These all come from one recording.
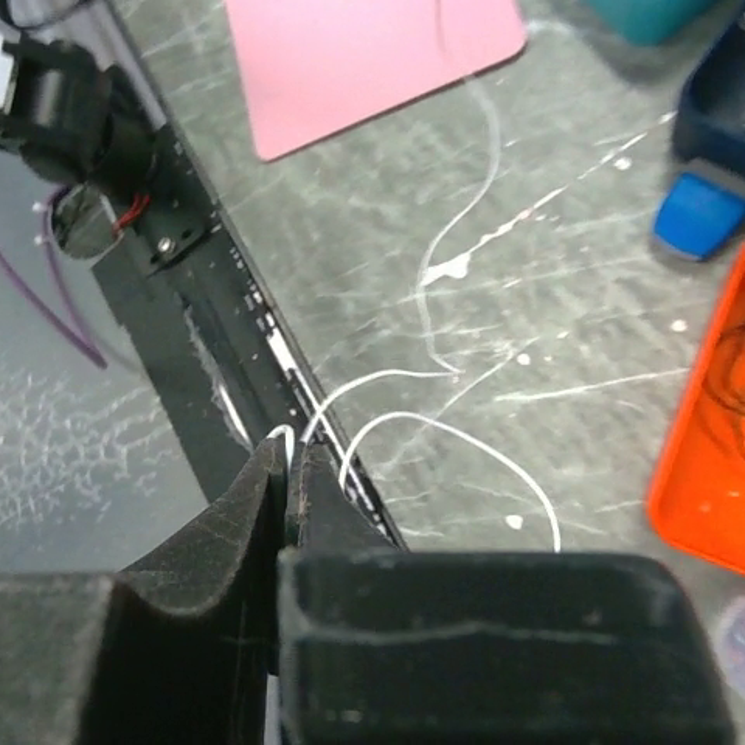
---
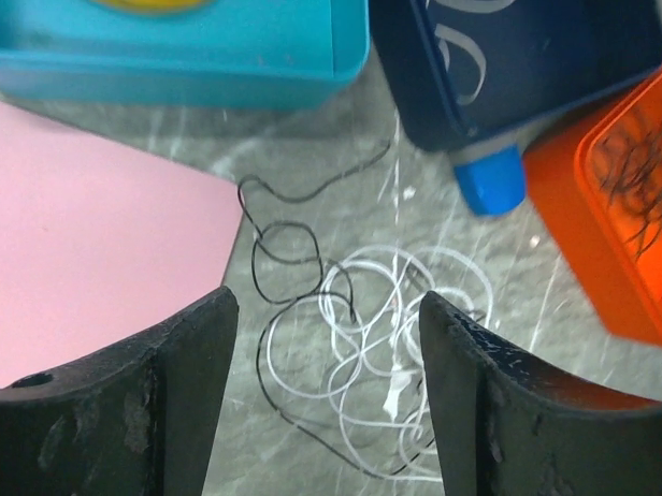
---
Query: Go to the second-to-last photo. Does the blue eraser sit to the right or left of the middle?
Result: right
